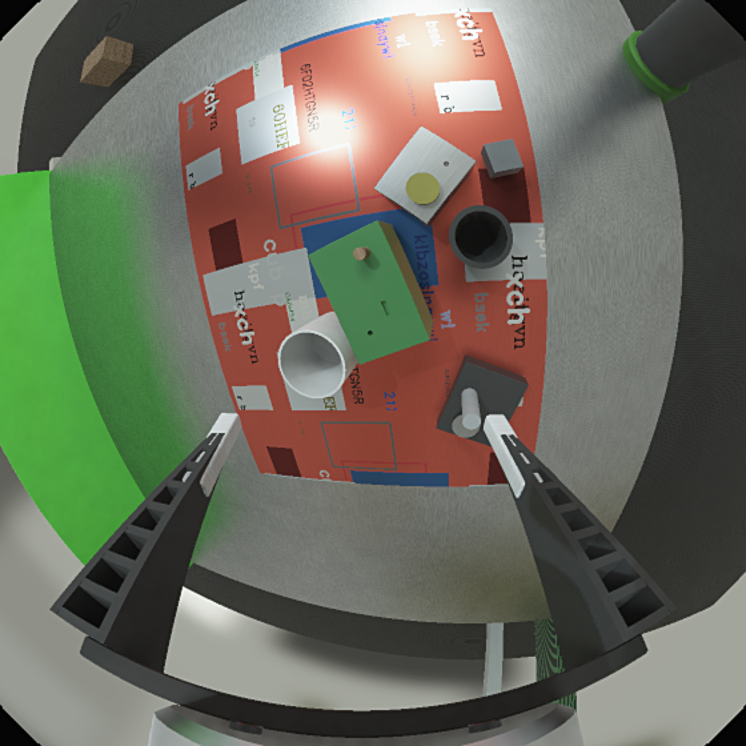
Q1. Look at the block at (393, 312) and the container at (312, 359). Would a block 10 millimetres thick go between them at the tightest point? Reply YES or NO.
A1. NO

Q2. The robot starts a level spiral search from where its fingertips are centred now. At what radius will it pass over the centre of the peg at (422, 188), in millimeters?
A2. 117

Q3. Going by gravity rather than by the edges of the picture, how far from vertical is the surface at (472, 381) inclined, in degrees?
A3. 89

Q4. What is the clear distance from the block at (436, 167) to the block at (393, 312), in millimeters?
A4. 20

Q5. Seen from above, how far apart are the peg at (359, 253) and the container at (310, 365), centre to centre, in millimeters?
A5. 110

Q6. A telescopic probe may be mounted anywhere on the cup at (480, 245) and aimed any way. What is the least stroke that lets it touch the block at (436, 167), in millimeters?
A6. 16

